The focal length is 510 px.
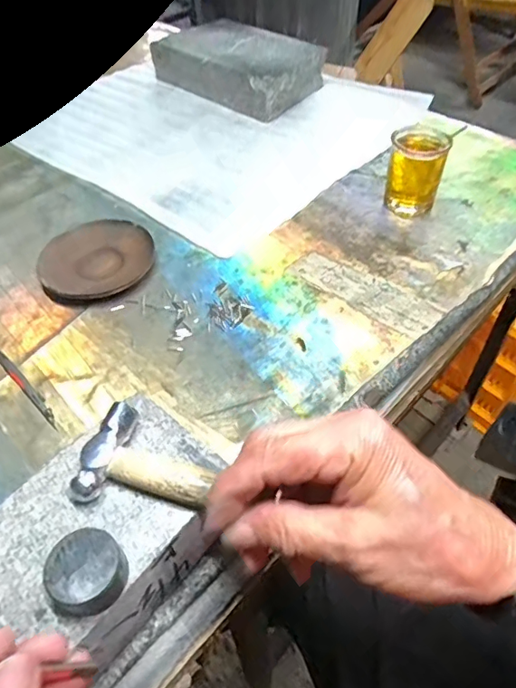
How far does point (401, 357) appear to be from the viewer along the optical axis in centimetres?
42.4

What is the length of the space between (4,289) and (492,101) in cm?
227.3

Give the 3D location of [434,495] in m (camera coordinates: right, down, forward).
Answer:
(0.068, 0.058, 0.197)

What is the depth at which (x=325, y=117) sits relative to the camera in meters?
0.719

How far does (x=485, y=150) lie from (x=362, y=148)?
0.157 metres

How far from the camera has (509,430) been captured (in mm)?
207

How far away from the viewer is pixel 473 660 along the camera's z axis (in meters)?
0.312

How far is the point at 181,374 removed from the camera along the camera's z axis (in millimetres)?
438

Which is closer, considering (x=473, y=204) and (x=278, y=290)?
(x=278, y=290)

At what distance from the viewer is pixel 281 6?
1538 millimetres

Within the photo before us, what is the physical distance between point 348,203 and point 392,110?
0.222 m

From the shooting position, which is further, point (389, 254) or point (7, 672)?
point (389, 254)

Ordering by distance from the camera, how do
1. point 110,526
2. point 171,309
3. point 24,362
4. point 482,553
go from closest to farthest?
point 482,553
point 110,526
point 24,362
point 171,309

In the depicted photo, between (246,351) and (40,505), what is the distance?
0.211 m

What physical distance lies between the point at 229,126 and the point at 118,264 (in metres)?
0.315

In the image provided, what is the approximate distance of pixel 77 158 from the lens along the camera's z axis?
2.209ft

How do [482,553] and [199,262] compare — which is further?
[199,262]

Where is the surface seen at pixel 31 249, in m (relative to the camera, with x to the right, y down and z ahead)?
(-0.240, -0.100, 0.541)

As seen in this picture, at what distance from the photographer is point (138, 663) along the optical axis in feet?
0.969

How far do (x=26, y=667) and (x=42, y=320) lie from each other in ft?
1.145

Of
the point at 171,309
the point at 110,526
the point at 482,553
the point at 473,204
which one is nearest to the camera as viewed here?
the point at 482,553

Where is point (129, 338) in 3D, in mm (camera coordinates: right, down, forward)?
(-117, -5, 464)

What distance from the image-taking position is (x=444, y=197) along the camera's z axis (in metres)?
0.596
